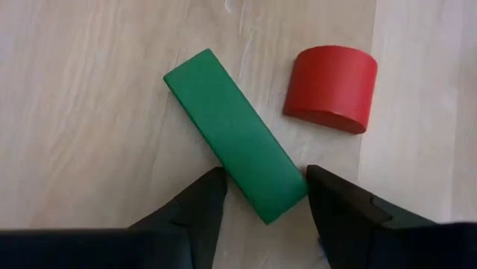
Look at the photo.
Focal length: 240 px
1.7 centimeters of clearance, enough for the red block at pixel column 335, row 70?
No.
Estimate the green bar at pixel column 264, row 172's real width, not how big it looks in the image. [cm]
About 2.2 centimeters.
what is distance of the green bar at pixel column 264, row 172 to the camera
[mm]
About 92 millimeters.
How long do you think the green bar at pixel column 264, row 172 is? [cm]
About 7.0 centimeters.
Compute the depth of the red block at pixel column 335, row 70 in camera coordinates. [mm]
About 95 millimeters.
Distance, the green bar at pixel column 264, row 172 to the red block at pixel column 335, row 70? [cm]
About 4.9 centimeters.
